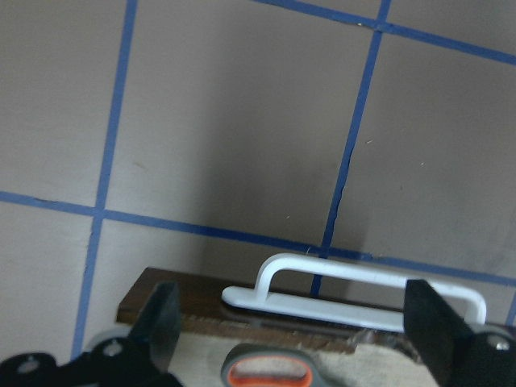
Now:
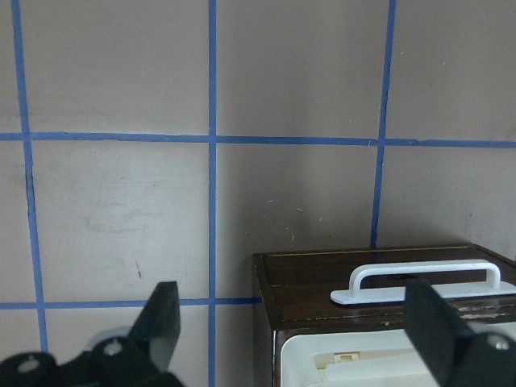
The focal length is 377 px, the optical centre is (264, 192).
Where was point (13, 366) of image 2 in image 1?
on the gripper
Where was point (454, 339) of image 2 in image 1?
on the gripper
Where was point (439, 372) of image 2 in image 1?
on the gripper
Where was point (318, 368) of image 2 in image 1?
out of view
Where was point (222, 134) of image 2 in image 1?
[113, 209]
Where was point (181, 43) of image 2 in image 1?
[73, 84]
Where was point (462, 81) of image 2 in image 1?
[441, 189]
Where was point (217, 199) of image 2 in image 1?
[95, 291]
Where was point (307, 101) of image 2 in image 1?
[234, 185]
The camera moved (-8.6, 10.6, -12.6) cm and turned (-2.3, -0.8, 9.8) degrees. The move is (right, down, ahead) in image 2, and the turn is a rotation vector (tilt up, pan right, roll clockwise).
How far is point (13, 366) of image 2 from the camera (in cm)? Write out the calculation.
Same point in image 1: it moves with the camera, so can't triangulate
Depth by eye ≈ 9.1 cm
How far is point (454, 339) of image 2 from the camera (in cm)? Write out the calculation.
Same point in image 1: it moves with the camera, so can't triangulate
Depth by eye ≈ 10.6 cm
